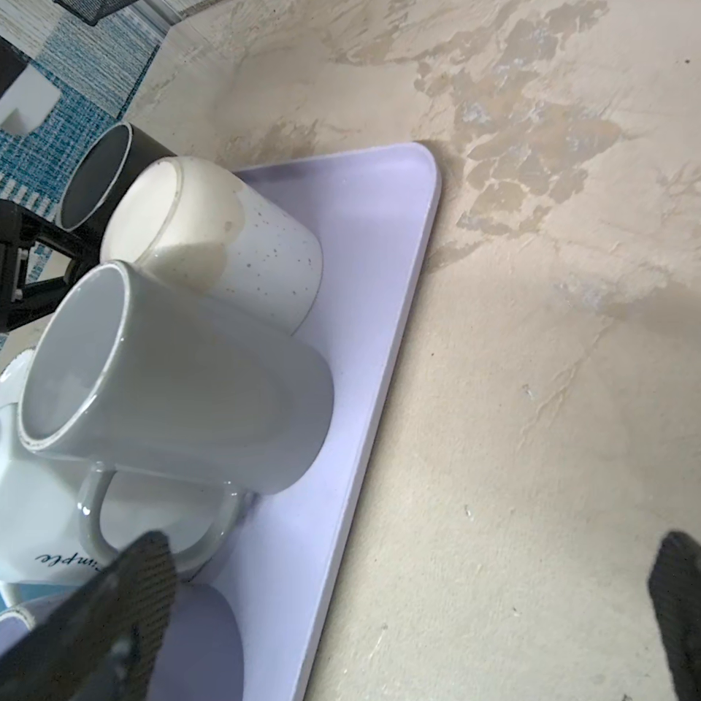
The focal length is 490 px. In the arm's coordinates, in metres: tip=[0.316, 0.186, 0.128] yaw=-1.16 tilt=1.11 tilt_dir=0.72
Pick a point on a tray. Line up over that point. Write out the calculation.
Tray: pixel (366, 195)
Where the gripper would land: (576, 585)
Error right in the picture ≈ -0.094 m
Error up in the picture ≈ 0.206 m
Picture right, in the arm's axes = (cos(yaw), sin(yaw)) = (cos(-1.16), sin(-1.16)) = (0.399, -0.917)
Picture up, in the arm's axes = (-sin(yaw), cos(yaw)) = (0.917, 0.399)
Move = error right * picture right + error up * picture up = -0.094 * (0.399, -0.917) + 0.206 * (0.917, 0.399) = (0.151, 0.168) m
New position = tip + move = (0.316, 0.186) + (0.151, 0.168) = (0.467, 0.354) m
Distance to move = sqrt(0.151^2 + 0.168^2) = 0.226 m
Lined up to begin with (within 0.02 m)? 0.226 >= 0.02, so no
